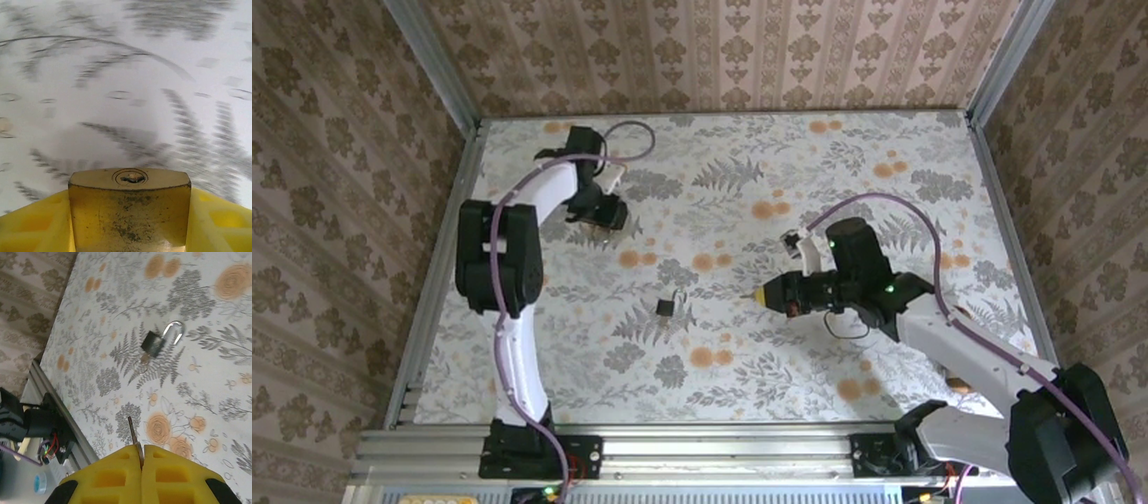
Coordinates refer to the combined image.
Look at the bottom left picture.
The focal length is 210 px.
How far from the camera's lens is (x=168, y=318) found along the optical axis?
11.07 inches

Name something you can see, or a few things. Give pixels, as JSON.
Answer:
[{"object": "key", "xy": [134, 435]}]

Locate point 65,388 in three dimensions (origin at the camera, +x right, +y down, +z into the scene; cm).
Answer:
(-13.9, 2.5, 48.7)

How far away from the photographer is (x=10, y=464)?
69.2cm

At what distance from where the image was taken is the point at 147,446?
0.087m

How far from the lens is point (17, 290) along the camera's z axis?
615 mm

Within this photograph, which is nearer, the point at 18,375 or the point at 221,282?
the point at 221,282

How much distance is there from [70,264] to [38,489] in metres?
0.640

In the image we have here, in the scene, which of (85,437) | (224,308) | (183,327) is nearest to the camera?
(224,308)

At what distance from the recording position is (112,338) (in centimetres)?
37.9

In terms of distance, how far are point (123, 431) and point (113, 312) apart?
0.721 feet

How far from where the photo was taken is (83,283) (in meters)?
0.517

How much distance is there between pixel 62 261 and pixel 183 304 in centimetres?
53.5

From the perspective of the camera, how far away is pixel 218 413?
207 mm

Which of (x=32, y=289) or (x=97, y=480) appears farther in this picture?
(x=32, y=289)

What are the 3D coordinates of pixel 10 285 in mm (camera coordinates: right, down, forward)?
(-330, -265, 601)

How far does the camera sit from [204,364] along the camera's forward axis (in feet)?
0.751

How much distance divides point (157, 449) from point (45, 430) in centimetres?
41.6
